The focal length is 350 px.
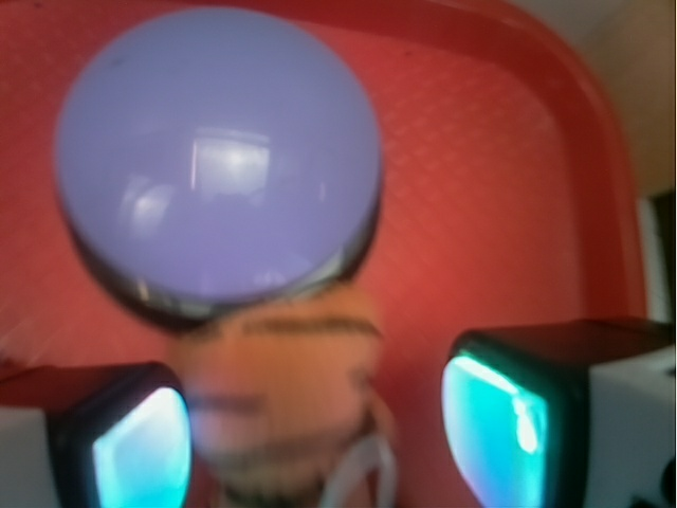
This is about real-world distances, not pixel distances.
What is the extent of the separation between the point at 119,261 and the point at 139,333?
0.133 ft

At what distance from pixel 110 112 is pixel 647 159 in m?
0.179

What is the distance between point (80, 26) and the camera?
0.111 m

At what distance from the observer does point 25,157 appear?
98 mm

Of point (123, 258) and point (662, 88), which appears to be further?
point (662, 88)

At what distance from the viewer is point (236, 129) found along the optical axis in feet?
0.232

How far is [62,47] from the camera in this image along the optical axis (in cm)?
10.8

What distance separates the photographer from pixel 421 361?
0.109m

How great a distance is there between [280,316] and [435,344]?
0.070m

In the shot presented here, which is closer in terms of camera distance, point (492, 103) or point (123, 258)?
point (123, 258)

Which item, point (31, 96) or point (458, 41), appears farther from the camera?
point (458, 41)

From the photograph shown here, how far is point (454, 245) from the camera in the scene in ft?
0.395

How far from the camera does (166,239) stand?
64 millimetres

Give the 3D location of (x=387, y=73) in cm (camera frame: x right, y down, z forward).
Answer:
(2.5, -7.1, 13.0)

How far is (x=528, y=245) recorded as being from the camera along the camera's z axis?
127 mm

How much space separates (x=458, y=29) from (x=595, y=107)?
62mm

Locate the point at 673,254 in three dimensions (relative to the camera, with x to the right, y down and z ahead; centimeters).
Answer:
(16.6, -0.2, 14.7)
